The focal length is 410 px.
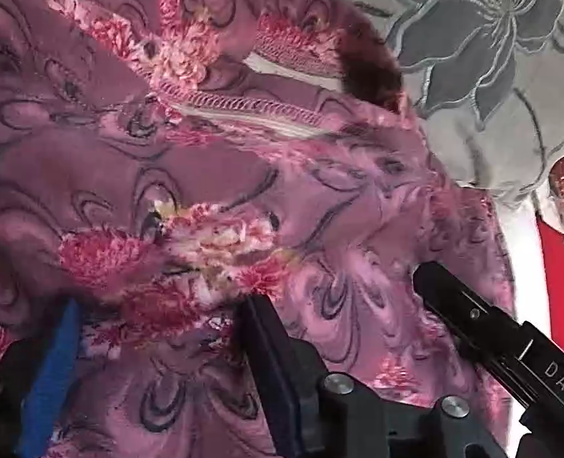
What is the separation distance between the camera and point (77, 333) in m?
0.090

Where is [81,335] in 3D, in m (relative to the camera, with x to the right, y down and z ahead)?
(-0.049, 0.028, 0.092)

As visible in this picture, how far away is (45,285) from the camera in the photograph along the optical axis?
89 mm

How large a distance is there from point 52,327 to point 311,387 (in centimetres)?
5.9

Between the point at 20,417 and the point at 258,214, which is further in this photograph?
the point at 258,214

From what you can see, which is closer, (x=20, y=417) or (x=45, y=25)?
(x=20, y=417)

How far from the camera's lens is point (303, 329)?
0.126 meters

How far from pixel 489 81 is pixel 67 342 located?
27.7cm

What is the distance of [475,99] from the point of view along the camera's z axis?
0.248 m

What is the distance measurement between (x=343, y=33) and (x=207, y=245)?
129 millimetres

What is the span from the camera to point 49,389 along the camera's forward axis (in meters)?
0.069

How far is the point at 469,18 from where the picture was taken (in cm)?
19.7

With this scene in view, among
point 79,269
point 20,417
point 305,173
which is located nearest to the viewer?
point 20,417

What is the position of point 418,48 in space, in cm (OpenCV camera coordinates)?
(8.1, -9.5, 20.2)

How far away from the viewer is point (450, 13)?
19.1 cm

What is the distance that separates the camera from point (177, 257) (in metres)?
0.103

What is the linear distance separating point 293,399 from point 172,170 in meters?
0.065

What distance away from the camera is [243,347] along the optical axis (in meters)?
0.108

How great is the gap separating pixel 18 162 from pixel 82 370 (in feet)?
0.180

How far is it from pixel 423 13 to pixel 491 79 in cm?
8.4

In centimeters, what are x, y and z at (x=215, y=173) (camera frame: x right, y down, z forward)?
(-1.8, -1.5, 11.0)

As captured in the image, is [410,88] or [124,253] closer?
[124,253]

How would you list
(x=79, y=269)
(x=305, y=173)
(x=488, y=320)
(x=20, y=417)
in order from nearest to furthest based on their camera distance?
(x=20, y=417) < (x=79, y=269) < (x=305, y=173) < (x=488, y=320)
